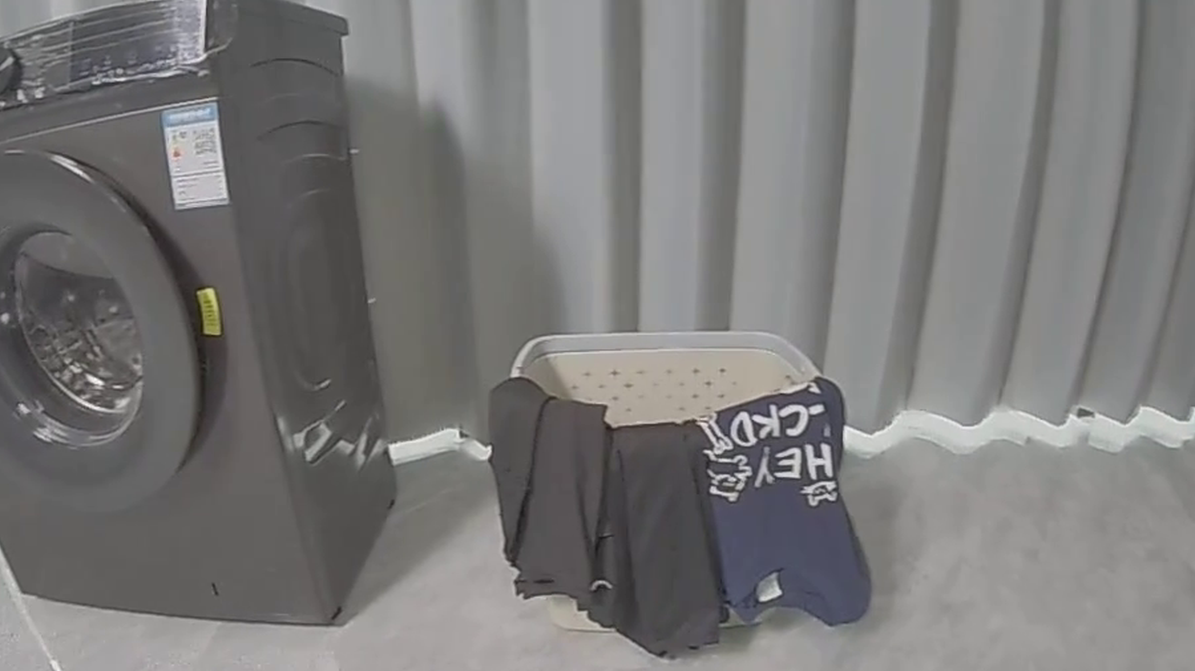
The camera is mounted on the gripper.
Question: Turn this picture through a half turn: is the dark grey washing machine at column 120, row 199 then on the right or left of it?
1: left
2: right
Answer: 2

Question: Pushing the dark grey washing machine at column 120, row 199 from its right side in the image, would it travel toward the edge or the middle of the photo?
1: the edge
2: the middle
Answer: 1

